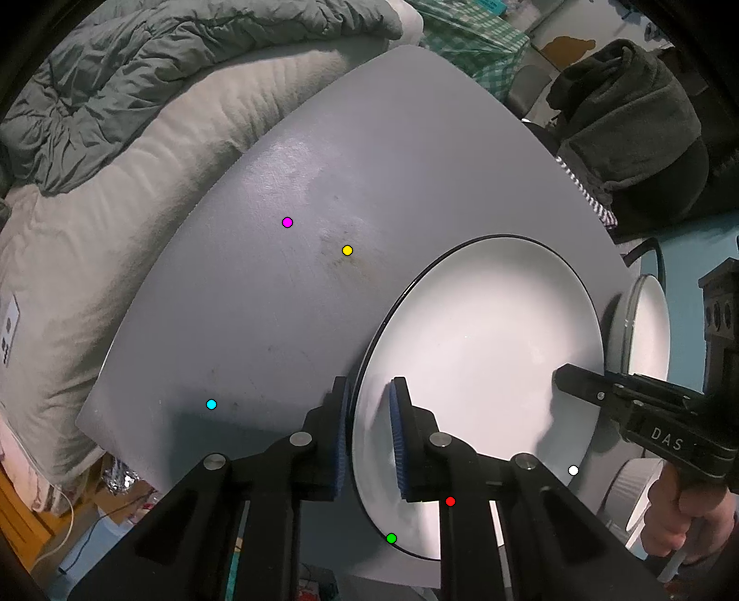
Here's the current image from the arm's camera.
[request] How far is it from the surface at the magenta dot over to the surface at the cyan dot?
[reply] 100 mm.
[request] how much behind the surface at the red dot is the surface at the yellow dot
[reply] 87 mm.
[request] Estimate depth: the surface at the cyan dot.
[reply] 121 mm.
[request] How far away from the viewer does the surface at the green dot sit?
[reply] 99 mm.
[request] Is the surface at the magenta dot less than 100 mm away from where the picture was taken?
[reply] No.
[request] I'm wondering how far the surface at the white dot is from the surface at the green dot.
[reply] 155 mm.
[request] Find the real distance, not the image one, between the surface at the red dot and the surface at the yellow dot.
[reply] 120 mm.
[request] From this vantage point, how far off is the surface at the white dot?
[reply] 149 mm.
